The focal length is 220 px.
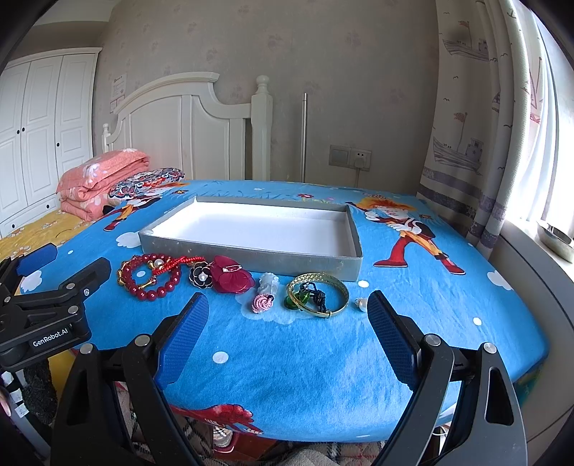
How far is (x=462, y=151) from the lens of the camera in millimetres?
444

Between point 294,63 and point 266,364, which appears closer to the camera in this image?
point 266,364

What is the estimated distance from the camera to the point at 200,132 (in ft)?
3.212

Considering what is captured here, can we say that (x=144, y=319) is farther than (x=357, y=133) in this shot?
No

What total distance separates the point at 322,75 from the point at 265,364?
0.998 meters

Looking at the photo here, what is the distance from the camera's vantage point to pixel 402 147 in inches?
30.57

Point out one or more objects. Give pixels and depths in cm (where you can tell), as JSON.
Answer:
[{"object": "red bead bracelet", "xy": [153, 283]}, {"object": "tabletop", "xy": [322, 358], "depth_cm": 15.3}, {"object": "crimson fabric flower", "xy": [230, 280], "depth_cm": 20.7}, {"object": "gold bangle", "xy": [317, 298]}, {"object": "empty grey cardboard tray", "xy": [251, 256], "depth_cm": 24.3}]

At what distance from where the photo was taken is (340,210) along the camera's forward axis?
0.384m

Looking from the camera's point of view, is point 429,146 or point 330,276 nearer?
point 330,276

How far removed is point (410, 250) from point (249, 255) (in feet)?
0.799

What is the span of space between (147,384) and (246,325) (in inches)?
5.60

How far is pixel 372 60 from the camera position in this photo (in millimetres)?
649

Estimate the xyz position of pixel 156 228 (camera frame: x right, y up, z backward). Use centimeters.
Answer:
(-20.5, 1.4, -30.1)

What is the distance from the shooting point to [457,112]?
41.8 centimetres

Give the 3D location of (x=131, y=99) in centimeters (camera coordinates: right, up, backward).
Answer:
(-106.3, 93.2, -99.5)

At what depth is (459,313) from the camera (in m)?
0.183

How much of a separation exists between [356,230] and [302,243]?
7.7cm

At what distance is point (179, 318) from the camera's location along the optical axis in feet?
0.273
